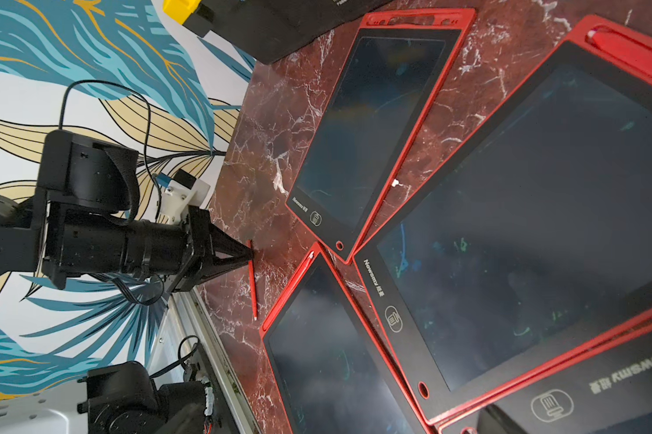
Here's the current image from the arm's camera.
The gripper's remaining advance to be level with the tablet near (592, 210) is 9.3 cm.
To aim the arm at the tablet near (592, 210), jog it 13.8 cm to the right and 3.4 cm up.
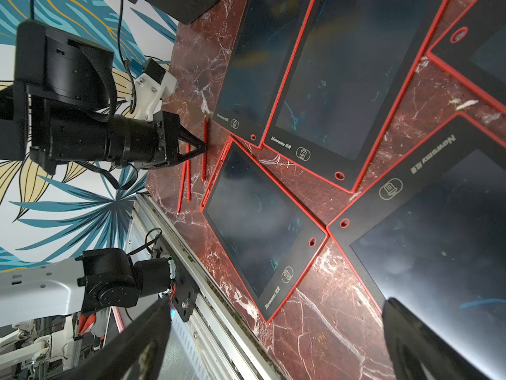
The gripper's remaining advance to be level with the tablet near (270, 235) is 16.0 cm.
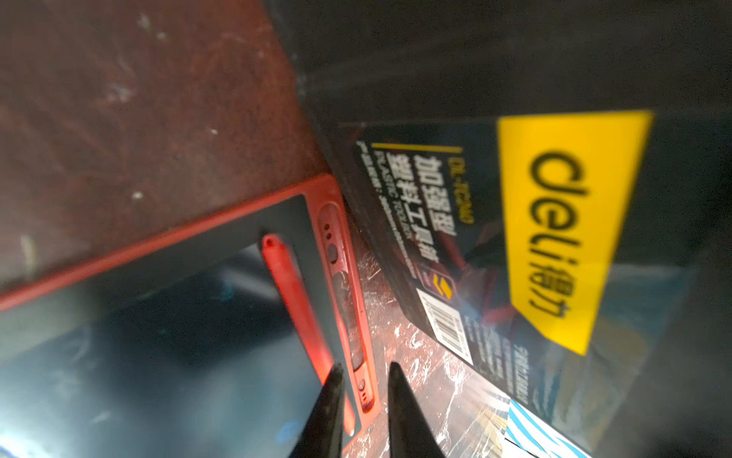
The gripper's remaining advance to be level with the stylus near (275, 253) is 1.2 cm.
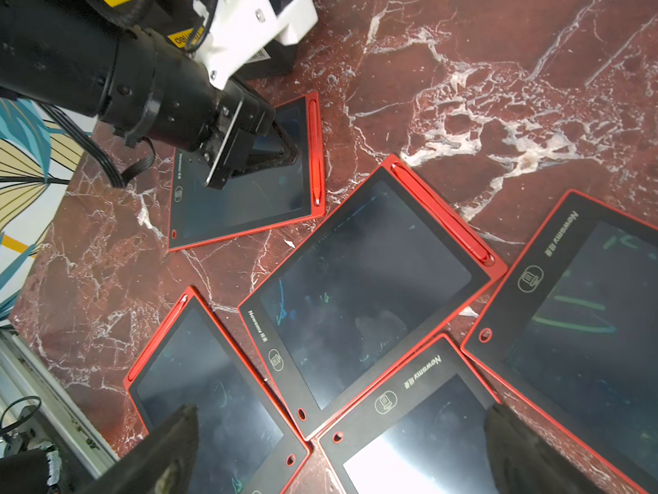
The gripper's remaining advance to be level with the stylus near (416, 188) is 20.2 cm.
